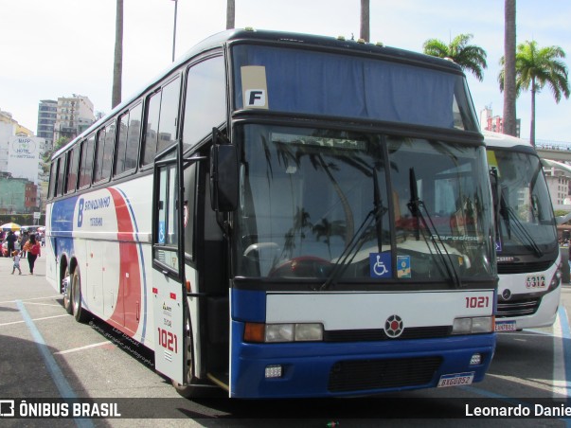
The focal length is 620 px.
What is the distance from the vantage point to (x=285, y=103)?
17.2 ft

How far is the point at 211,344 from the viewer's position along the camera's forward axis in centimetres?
556

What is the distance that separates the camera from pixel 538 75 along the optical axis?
38.0m

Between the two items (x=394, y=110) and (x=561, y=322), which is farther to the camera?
(x=561, y=322)

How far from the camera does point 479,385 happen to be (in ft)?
24.4

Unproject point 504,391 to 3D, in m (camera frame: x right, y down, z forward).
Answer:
(2.52, 2.04, 7.19)

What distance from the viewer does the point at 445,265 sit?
5.42m

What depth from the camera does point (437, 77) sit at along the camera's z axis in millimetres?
6001

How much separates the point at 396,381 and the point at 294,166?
200cm

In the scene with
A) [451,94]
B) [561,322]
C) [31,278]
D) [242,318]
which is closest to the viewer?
[242,318]

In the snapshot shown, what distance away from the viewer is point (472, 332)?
5.57 metres

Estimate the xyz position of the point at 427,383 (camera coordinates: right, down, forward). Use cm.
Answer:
(123, 147, 543)

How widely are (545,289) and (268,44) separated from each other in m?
6.18

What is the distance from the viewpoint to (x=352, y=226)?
16.9ft

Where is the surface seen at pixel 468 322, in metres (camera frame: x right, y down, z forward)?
(1.62, 0.96, 5.55)

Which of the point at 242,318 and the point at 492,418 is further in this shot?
the point at 492,418

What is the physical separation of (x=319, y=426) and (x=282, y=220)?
2018 mm

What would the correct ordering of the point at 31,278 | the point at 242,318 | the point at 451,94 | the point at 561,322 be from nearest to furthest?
1. the point at 242,318
2. the point at 451,94
3. the point at 561,322
4. the point at 31,278

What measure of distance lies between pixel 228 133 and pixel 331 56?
125cm

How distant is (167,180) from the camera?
6.33 meters

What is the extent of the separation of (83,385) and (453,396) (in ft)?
13.6

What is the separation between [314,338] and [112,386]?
315cm
